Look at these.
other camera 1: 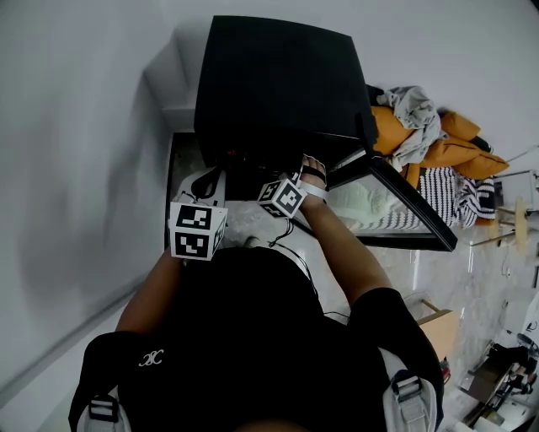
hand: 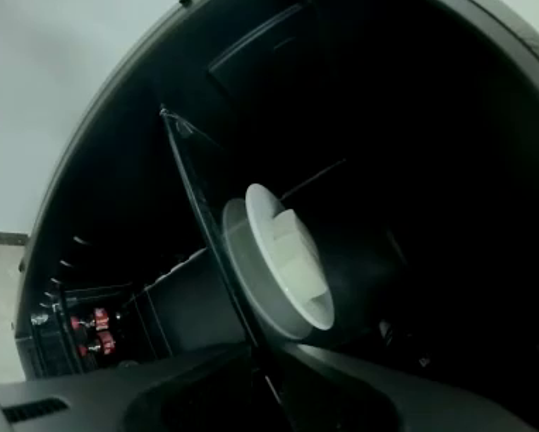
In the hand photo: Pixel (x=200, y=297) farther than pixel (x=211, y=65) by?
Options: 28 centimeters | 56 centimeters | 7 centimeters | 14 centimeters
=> 28 centimeters
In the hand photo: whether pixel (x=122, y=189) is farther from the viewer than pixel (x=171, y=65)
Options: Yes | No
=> Yes
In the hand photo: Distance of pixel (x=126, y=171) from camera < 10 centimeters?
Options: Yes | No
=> No
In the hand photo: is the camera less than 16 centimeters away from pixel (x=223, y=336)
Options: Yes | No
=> No
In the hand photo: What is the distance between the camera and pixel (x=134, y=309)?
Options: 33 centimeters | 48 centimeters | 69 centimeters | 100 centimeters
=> 48 centimeters
